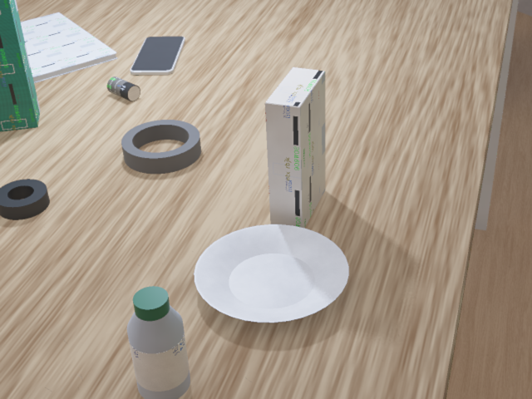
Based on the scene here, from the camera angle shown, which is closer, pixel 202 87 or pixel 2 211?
pixel 2 211

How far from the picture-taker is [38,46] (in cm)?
137.4

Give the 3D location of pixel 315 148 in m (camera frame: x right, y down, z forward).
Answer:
(0.056, -0.058, 0.904)

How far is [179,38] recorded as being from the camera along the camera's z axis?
4.550 ft

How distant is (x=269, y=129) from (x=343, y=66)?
18.63 inches

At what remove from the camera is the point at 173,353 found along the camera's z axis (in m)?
0.680

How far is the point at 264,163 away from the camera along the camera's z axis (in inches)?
40.98

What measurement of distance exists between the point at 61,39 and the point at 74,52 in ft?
0.235

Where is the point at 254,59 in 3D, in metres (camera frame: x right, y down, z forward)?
(-0.019, -0.233, 1.320)

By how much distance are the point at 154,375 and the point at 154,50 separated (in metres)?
0.782

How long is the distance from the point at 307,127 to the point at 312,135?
0.026 m

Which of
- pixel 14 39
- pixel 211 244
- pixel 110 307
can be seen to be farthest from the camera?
pixel 14 39

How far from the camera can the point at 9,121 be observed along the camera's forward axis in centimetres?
113.7

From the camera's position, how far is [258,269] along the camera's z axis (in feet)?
2.791

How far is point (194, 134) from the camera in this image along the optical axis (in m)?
1.065

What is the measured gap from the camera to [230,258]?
2.824 feet

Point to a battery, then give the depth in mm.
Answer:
(123, 89), 1197 mm

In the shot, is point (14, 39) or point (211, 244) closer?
point (211, 244)
